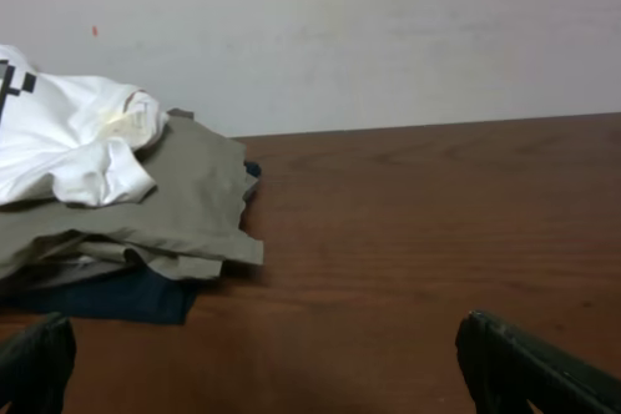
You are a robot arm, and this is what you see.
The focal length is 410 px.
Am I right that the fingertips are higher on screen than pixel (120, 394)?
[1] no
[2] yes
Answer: 2
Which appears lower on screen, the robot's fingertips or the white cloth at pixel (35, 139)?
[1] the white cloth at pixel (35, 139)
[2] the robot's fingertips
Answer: 2
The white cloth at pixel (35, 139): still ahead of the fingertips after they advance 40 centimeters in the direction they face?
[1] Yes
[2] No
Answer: 2
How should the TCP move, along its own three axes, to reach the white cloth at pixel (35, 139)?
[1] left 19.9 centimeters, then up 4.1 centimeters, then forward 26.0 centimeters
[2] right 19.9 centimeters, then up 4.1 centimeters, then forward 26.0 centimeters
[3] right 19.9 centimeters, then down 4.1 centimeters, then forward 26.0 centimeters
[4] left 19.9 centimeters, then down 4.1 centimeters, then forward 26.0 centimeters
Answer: 4
